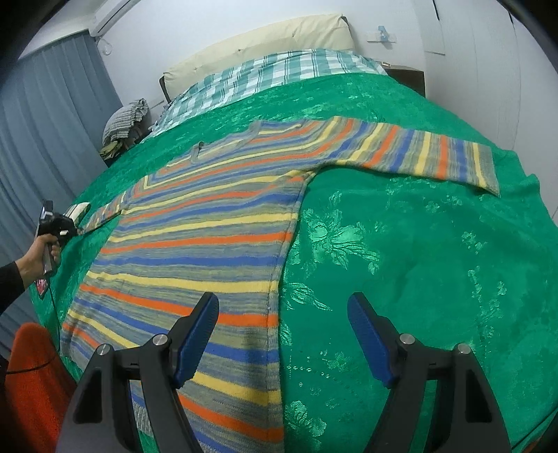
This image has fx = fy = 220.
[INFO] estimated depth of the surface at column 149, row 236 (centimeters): 27
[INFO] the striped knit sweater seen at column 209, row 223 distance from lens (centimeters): 25
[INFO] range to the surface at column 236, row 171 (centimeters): 31
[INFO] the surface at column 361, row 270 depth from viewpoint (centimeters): 16
